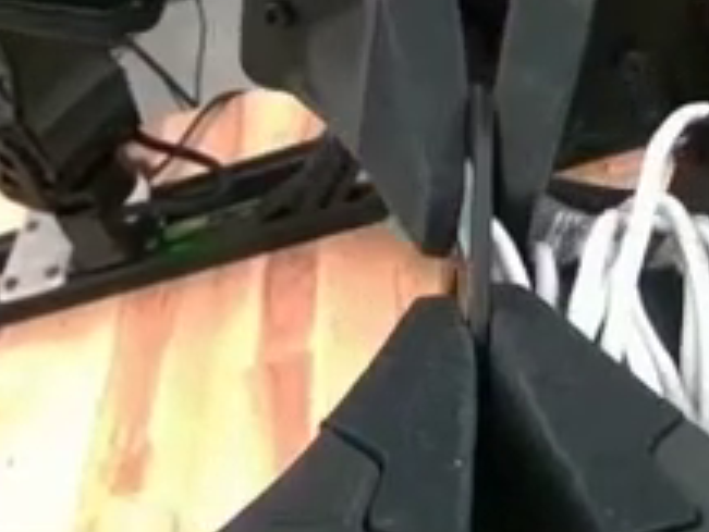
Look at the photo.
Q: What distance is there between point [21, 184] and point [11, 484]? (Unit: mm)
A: 169
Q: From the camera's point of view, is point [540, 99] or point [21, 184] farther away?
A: point [21, 184]
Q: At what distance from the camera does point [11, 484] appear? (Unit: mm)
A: 599
